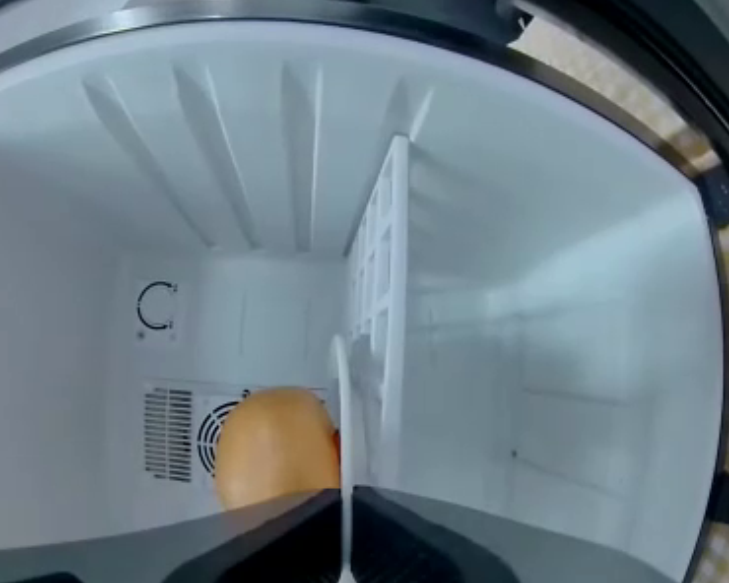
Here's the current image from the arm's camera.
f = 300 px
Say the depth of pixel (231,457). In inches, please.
4.6 in

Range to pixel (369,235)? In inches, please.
6.7 in

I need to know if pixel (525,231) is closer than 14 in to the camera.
yes

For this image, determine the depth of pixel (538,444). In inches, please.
8.8 in

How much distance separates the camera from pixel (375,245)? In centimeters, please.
15.3 cm

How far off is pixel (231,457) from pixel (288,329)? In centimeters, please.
15.4 cm

